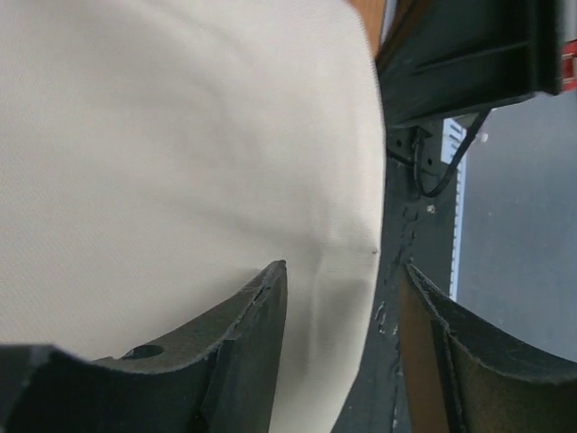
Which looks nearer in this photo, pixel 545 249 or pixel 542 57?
pixel 542 57

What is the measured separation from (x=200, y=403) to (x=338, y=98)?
121 millimetres

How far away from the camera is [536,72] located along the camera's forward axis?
164 mm

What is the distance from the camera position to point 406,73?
0.175 metres

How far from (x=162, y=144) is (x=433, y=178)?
10.42 inches

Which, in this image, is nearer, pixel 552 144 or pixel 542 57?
pixel 542 57

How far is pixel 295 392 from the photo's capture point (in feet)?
0.507

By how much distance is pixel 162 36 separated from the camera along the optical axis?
0.534ft

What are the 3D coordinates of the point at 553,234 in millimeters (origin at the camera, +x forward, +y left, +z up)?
(494, -334, -23)

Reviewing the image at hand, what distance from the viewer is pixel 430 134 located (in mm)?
359

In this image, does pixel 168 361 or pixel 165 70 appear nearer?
pixel 168 361

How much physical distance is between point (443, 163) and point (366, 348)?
0.183m

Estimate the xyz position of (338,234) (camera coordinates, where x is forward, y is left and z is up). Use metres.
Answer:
(0.156, -0.019, -0.007)

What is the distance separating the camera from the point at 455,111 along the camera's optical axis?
0.596ft

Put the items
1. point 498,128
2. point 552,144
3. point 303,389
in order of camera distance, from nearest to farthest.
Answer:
point 303,389, point 498,128, point 552,144

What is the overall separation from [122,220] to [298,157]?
6.8 cm

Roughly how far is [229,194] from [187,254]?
2.7 centimetres

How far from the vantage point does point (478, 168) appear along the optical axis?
41.2cm

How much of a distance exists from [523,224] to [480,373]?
1.518 ft

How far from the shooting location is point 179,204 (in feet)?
0.539

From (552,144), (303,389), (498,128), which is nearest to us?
(303,389)

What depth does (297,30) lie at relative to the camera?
0.156 metres

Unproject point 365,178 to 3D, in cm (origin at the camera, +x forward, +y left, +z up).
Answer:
(15.2, -2.8, 1.4)
